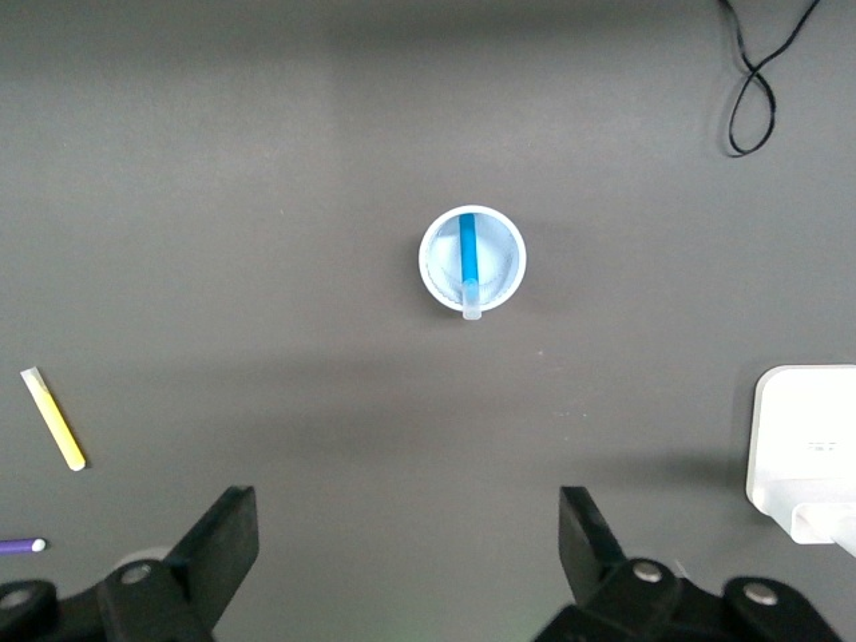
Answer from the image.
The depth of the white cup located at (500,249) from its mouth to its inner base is 0.098 metres.
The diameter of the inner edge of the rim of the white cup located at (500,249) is 0.081 metres.
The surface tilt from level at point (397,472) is 0°.
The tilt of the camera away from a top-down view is 14°.
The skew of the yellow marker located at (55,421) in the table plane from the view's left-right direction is 70°.
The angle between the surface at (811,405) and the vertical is 86°.
